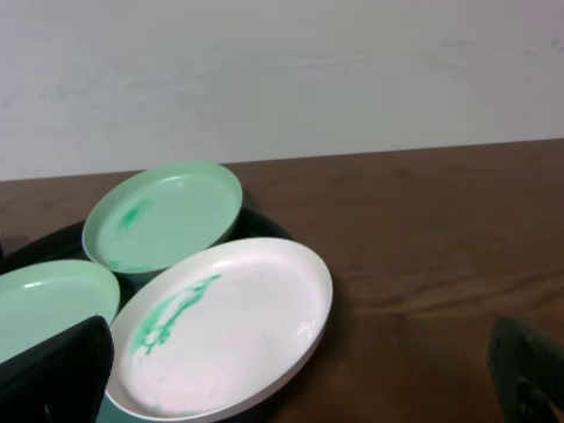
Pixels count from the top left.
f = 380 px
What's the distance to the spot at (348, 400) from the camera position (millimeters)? 251 millimeters
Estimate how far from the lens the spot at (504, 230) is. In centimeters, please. 37.3 centimeters
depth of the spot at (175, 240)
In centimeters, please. 42.8 centimeters
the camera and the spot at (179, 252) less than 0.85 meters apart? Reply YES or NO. YES
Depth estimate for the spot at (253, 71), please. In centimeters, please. 53.6 centimeters
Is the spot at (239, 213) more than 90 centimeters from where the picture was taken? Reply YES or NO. NO
